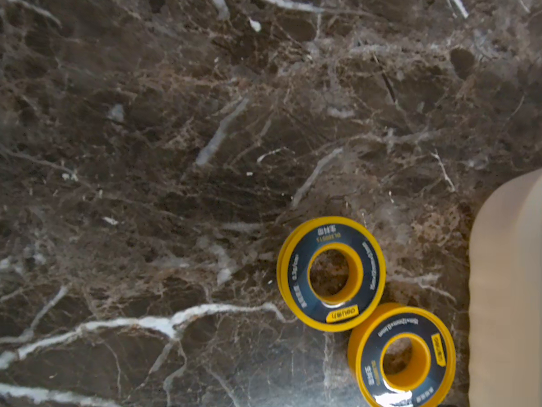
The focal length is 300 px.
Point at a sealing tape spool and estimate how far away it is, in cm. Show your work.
Position in the image: (405, 394)
Edges: (364, 396), (443, 324)
Size in the image = sqrt((443 - 364)^2 + (396 - 324)^2) = 107 px
Actual size: about 5.6 cm
Distance = focal length * actual size / size in the image = 300 * 5.6 / 107 = 15.7 cm
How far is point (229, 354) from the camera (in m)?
0.163
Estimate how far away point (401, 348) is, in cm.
17.8
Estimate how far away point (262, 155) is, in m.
0.163
